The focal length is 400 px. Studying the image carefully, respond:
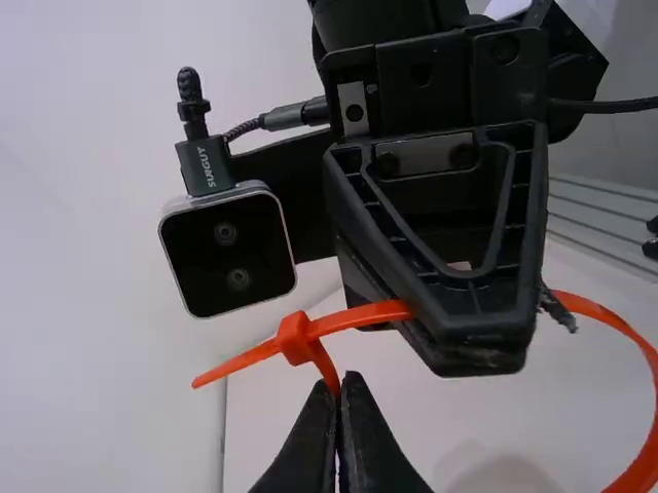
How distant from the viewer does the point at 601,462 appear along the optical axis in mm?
380

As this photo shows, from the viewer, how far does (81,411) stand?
0.52m

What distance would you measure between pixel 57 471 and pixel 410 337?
53.9 centimetres

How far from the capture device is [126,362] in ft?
2.17

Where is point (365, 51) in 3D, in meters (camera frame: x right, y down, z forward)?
(0.009, -0.064, 0.128)

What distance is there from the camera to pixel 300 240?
0.522 ft

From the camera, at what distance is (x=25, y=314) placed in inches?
21.20

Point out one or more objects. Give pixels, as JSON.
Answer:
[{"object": "cable tie", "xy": [350, 319]}]

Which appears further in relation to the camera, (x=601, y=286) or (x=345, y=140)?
(x=601, y=286)

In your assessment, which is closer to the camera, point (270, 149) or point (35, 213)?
point (270, 149)

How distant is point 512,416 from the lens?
0.47 meters

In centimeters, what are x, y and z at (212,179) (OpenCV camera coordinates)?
(-4.5, -2.5, 14.3)

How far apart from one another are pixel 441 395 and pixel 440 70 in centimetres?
50.2

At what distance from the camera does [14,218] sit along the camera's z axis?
24.98 inches

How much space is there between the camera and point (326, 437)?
0.213 ft

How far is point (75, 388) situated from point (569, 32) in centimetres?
65.1

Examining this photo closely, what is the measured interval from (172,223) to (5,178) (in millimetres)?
749
